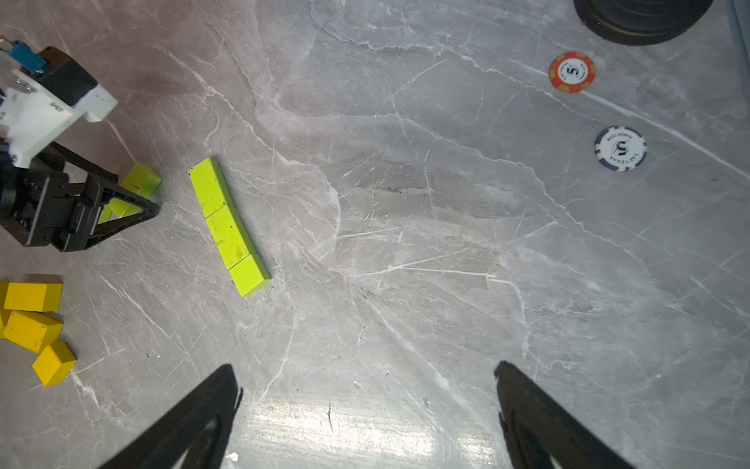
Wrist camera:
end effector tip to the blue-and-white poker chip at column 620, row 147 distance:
0.30m
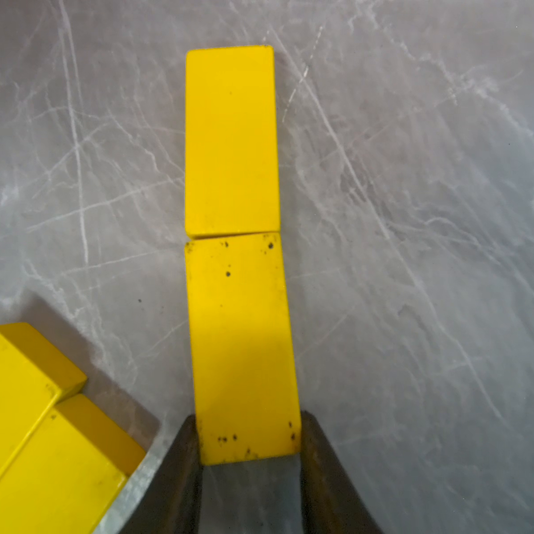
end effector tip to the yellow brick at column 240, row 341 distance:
0.03m
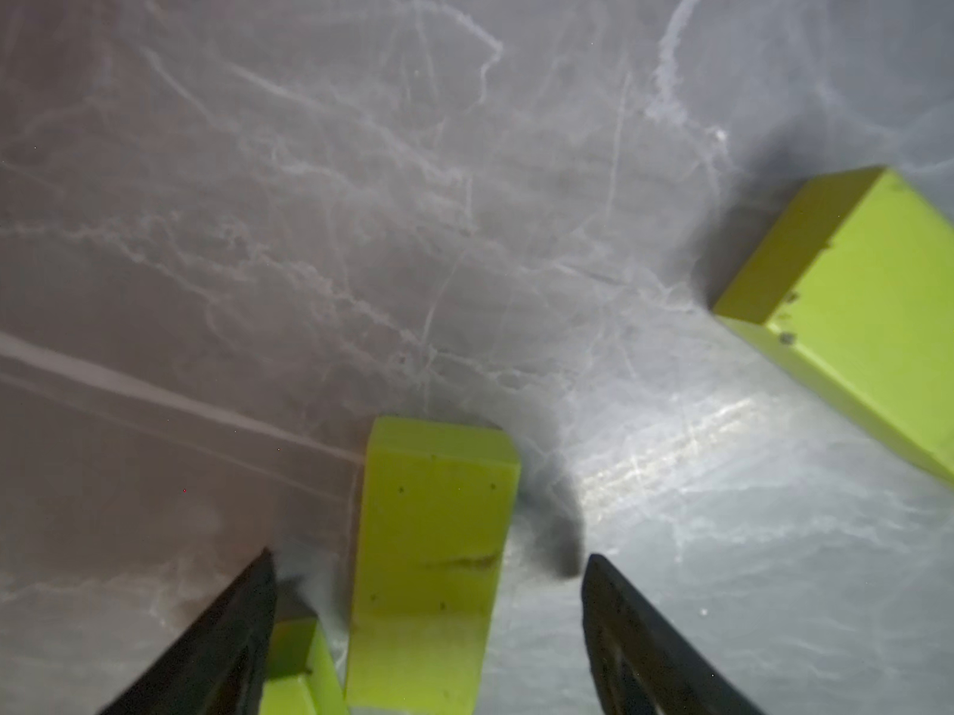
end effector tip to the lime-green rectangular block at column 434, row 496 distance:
0.03m
